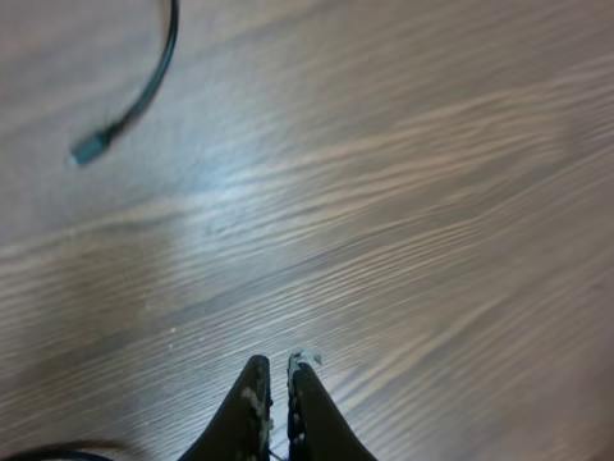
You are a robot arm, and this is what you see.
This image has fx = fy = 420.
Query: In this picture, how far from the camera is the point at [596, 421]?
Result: 397 millimeters from the camera.
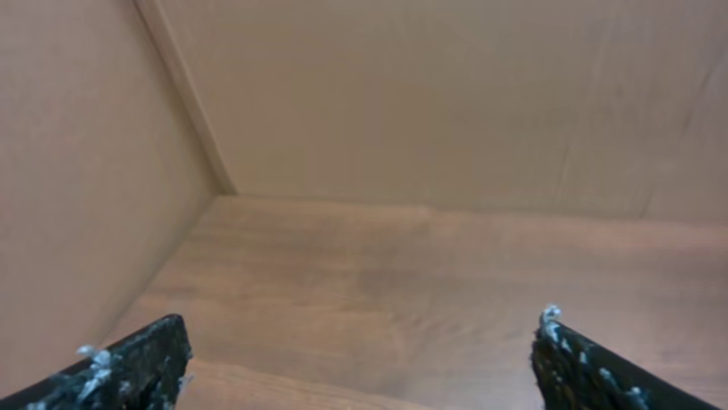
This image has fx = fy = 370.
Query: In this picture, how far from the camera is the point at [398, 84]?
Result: 603 millimeters from the camera.
